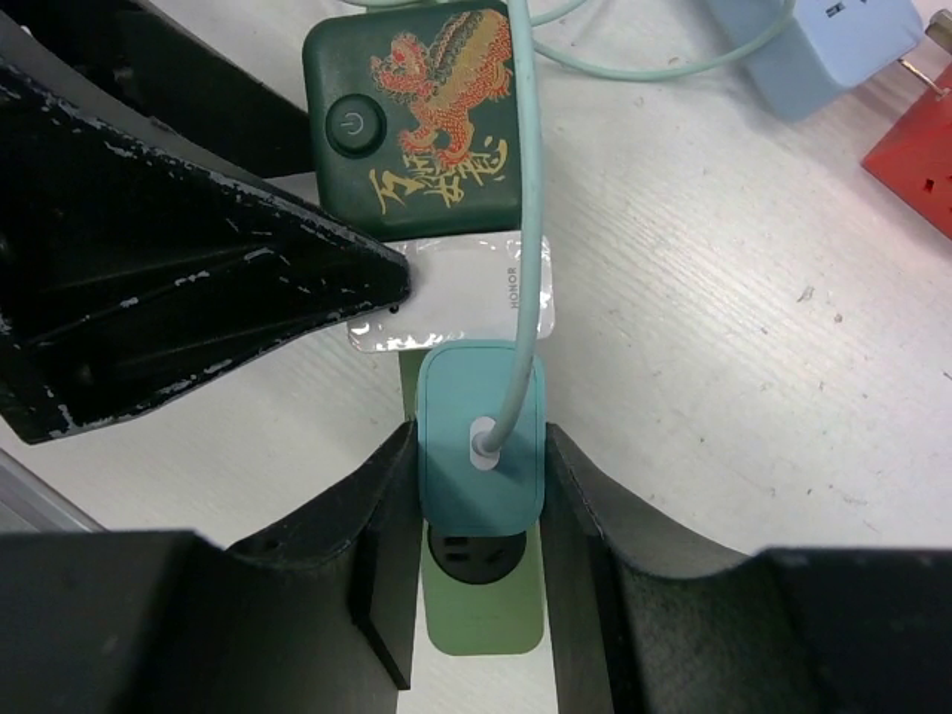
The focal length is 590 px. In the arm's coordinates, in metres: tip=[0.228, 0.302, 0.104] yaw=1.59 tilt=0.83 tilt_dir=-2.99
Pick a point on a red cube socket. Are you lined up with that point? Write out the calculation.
Red cube socket: pixel (911, 159)
Spot straight below the gripper: (482, 436)
Error right in the image: about 0.130 m
Error up in the image: about 0.082 m
Image right, in the arm's axes = (cos(yaw), sin(yaw)) = (cos(1.59), sin(1.59)) = (-0.019, 1.000)
Image up, in the arm's axes = (-sin(yaw), cos(yaw)) = (-1.000, -0.019)
Move = error right * image right + error up * image up = 0.130 * (-0.019, 1.000) + 0.082 * (-1.000, -0.019) = (-0.084, 0.128) m
Target = tip + move = (0.228, 0.302) + (-0.084, 0.128) = (0.144, 0.430) m
Distance to move = sqrt((-0.084)^2 + 0.128^2) = 0.153 m
Lined up (within 0.02 m)? 0.153 >= 0.02, so no
